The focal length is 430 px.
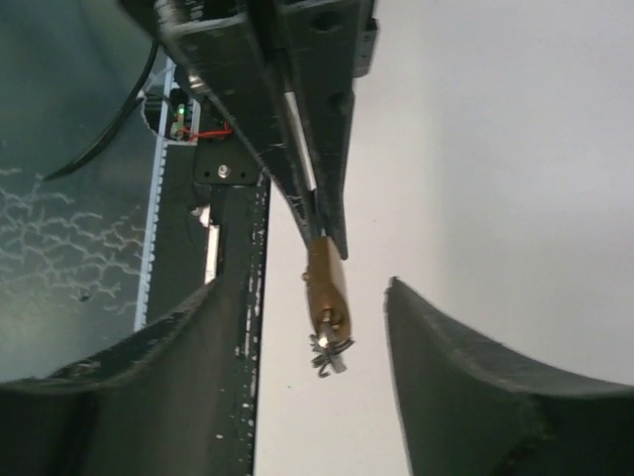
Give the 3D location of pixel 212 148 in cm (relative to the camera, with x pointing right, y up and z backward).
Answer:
(-11.7, 10.0, -47.6)

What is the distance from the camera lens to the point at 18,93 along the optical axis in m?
0.503

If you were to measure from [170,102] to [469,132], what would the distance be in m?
0.345

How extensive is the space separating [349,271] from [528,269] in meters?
0.188

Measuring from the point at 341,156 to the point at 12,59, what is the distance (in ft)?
1.829

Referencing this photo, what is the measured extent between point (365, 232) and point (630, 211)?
0.945ft

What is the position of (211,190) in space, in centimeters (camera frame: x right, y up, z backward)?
(-11.6, 5.2, -47.0)

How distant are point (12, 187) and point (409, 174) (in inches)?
17.62

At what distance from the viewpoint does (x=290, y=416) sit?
422 millimetres

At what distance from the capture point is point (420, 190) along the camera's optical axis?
1.541ft

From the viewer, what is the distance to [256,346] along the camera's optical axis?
0.436 m

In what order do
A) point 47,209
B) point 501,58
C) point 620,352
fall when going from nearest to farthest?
point 620,352 < point 47,209 < point 501,58

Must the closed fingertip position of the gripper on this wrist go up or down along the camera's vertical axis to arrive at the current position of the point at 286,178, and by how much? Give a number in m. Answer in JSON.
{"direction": "up", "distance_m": 0.039}

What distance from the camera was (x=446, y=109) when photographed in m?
0.491

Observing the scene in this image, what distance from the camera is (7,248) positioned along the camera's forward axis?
0.460m

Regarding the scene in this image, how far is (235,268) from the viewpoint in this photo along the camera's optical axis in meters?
0.454

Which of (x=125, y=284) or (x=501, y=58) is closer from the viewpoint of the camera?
(x=125, y=284)

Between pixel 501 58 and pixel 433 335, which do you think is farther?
pixel 501 58

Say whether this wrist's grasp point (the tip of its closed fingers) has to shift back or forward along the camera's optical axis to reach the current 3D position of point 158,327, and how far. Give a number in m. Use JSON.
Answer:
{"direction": "back", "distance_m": 0.054}

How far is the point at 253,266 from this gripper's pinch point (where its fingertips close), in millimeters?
312

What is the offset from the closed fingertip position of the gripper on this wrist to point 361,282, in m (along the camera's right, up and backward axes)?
(0.049, -0.029, -0.300)

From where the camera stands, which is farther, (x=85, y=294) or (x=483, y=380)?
(x=85, y=294)

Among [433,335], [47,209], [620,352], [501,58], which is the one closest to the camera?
[433,335]

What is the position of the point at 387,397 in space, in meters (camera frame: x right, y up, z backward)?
(0.070, -0.158, -0.424)

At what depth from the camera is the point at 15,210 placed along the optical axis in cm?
46.9

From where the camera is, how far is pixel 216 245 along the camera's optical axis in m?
0.458
